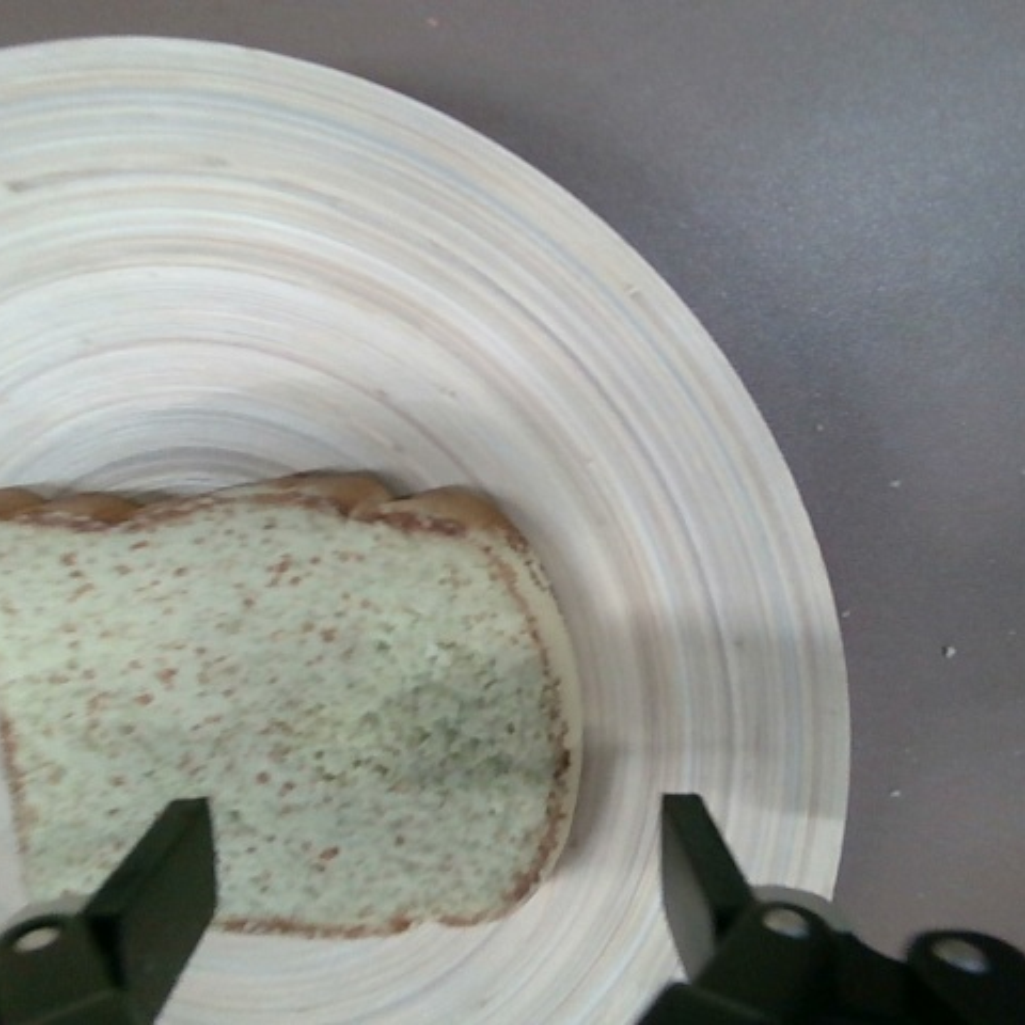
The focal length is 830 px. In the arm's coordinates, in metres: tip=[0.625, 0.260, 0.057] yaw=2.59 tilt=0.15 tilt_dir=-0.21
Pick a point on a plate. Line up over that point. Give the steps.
Plate: at (701, 490)
Going straight down, the gripper lands at: (456, 768)
Gap right in the picture ≈ 0.051 m
Gap up in the picture ≈ 0.062 m
Picture right, in the arm's axes = (cos(yaw), sin(yaw)) = (cos(2.59), sin(2.59)) = (-0.852, 0.524)
Picture up, in the arm's axes = (-sin(yaw), cos(yaw)) = (-0.524, -0.852)
Move = gap right × picture right + gap up × picture up = 0.051 × (-0.852, 0.524) + 0.062 × (-0.524, -0.852) = (-0.076, -0.026) m
New position = tip + move = (0.625, 0.260) + (-0.076, -0.026) = (0.549, 0.234) m
Length of the move = √((-0.076)² + (-0.026)²) = 0.080 m
Lined up before moving (within 0.02 m)? 0.080 ≥ 0.02, so no
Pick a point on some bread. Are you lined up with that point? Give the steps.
Bread: at (272, 705)
Going straight down, the gripper lands at: (456, 768)
Gap right in the picture ≈ -0.041 m
Gap up in the picture ≈ 0.013 m
Picture right, in the arm's axes = (cos(yaw), sin(yaw)) = (cos(2.59), sin(2.59)) = (-0.852, 0.524)
Picture up, in the arm's axes = (-sin(yaw), cos(yaw)) = (-0.524, -0.852)
Move = gap right × picture right + gap up × picture up = -0.041 × (-0.852, 0.524) + 0.013 × (-0.524, -0.852) = (0.028, -0.033) m
New position = tip + move = (0.625, 0.260) + (0.028, -0.033) = (0.653, 0.227) m
Length of the move = √(0.028² + (-0.033)²) = 0.043 m
Lined up (within 0.02 m)? 0.043 ≥ 0.02, so no
